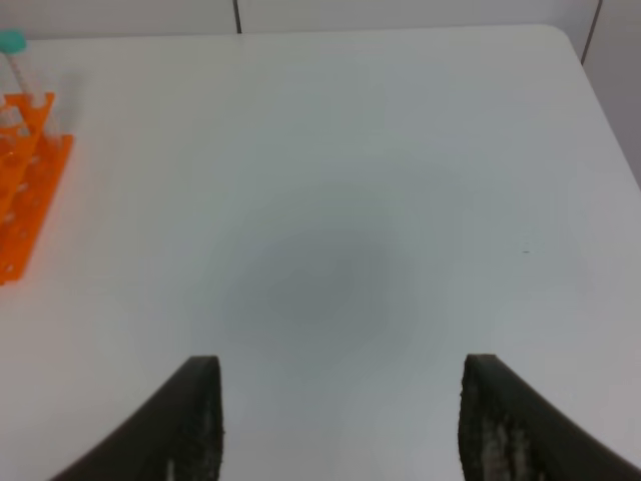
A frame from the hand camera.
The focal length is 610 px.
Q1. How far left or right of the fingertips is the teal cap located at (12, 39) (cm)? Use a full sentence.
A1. The lateral offset of the teal cap located at (12, 39) from the gripper fingertips is 21.9 centimeters to the left.

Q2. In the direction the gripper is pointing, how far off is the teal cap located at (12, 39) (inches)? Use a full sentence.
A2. Projected onto the approach axis, the distance from the fingertips to the teal cap located at (12, 39) comes to 15.1 inches.

